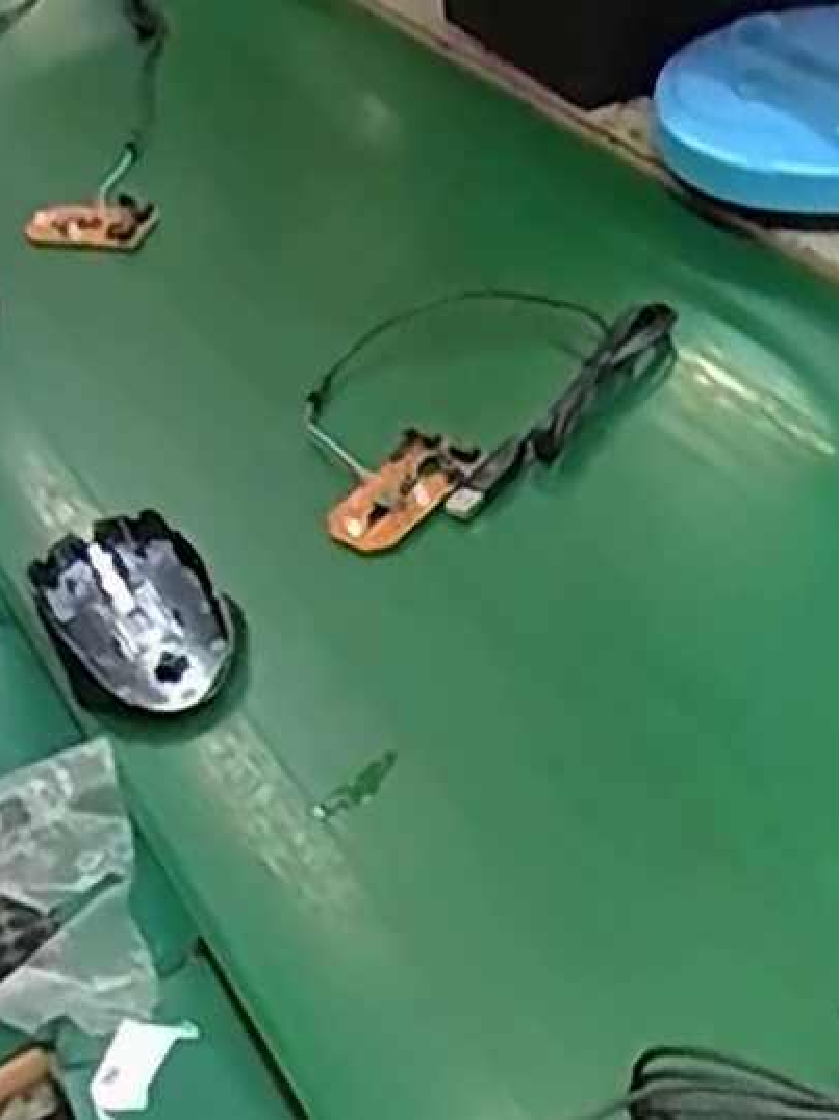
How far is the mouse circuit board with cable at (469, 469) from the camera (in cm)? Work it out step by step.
Edges: (327, 534), (667, 303)
Actual span ≈ 18.1 cm
Apparent span = √((667 − 327)² + (534 − 303)²) = 411 px
Focal length ≈ 1470 px
Depth = focal length × actual span / apparent span = 1470 × 18.1 / 411 = 64.7 cm
